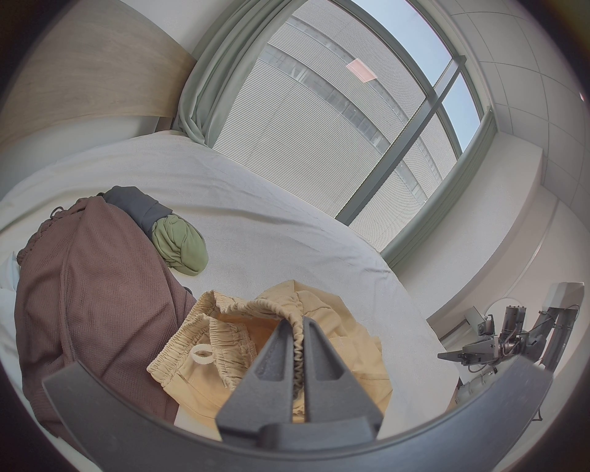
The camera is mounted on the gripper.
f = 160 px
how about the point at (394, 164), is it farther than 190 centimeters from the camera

No.

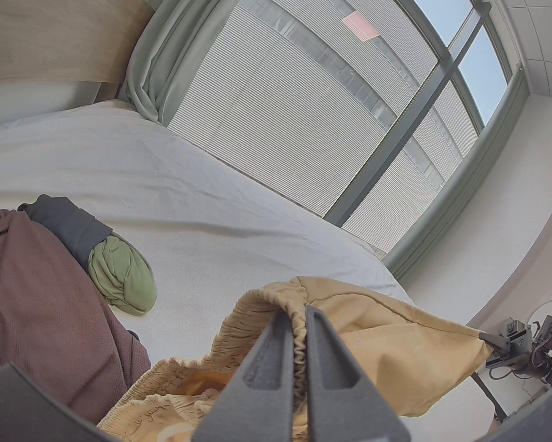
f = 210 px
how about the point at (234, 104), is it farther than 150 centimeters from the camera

No.

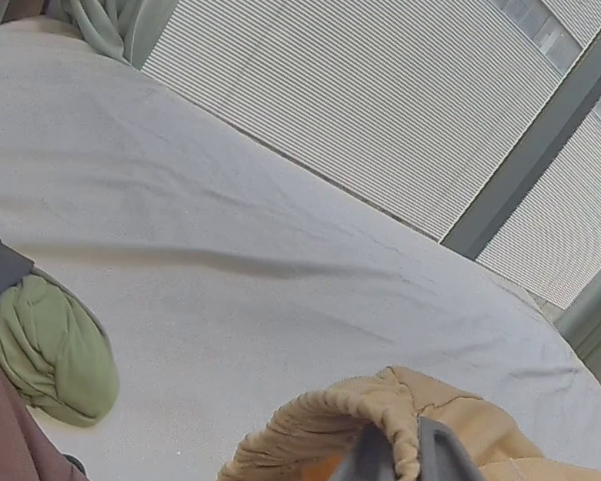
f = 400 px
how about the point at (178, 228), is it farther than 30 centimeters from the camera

Yes.

